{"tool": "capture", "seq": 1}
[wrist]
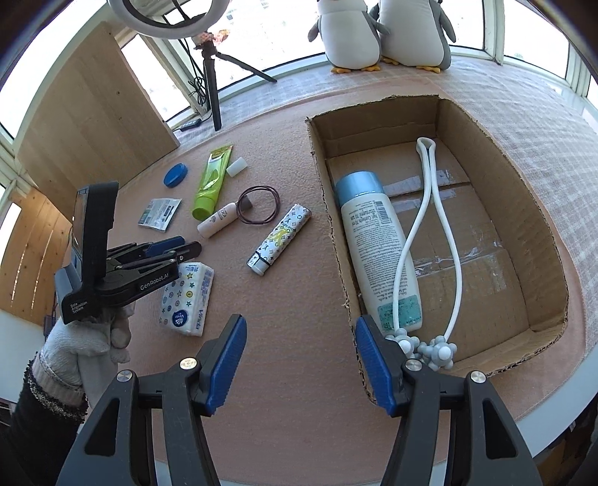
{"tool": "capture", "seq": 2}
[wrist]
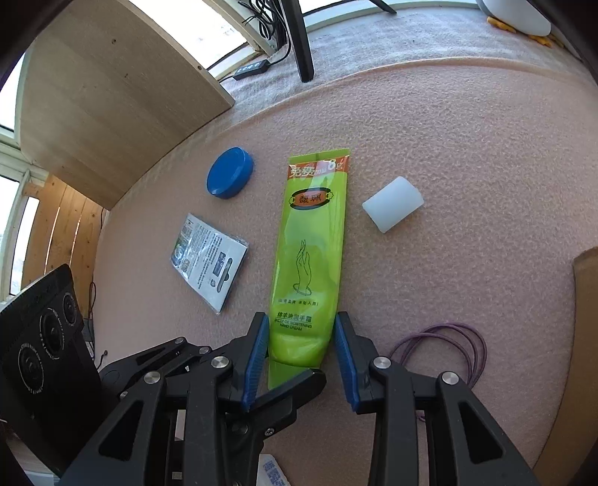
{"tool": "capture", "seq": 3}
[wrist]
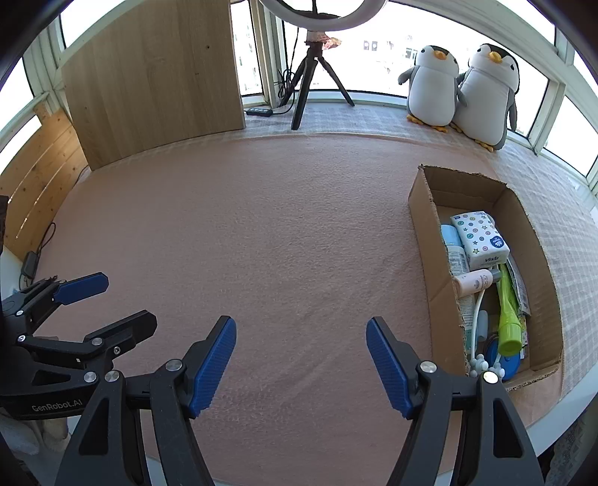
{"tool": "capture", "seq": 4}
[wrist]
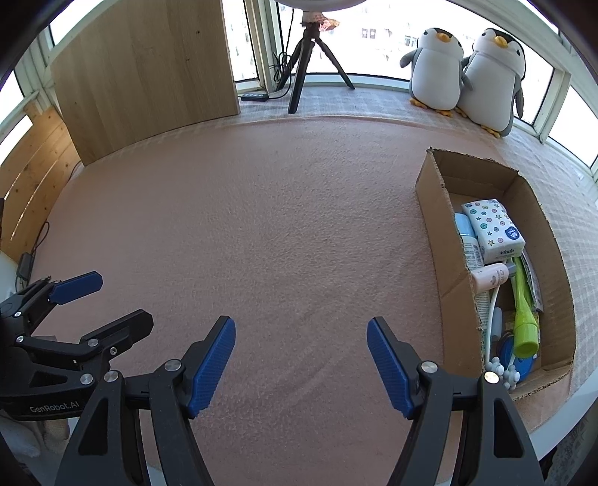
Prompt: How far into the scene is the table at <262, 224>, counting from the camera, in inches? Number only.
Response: 10.0

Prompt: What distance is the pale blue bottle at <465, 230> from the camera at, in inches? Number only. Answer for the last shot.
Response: 7.4

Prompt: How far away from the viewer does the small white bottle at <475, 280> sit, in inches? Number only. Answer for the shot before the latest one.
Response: 6.7

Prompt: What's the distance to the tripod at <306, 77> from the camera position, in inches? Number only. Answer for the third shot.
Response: 13.7

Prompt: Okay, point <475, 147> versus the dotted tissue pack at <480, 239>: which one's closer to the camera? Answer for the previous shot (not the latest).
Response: dotted tissue pack at <480, 239>

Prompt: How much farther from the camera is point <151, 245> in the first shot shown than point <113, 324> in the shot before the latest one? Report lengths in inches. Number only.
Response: 5.4

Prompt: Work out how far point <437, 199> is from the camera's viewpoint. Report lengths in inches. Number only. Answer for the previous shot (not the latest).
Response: 10.8

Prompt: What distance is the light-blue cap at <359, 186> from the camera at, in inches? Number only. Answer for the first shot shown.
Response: 7.5

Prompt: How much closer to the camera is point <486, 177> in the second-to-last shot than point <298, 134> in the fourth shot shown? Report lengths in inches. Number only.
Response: 4.1

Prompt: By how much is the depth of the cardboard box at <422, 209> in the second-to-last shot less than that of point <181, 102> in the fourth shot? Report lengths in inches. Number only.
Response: 4.7

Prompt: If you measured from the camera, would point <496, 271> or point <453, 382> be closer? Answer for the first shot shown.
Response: point <453, 382>

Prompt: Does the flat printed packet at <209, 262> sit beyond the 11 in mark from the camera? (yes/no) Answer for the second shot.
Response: no

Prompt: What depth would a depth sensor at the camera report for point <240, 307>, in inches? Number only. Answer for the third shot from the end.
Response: 6.4

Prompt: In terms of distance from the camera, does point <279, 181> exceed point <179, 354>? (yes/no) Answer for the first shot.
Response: yes

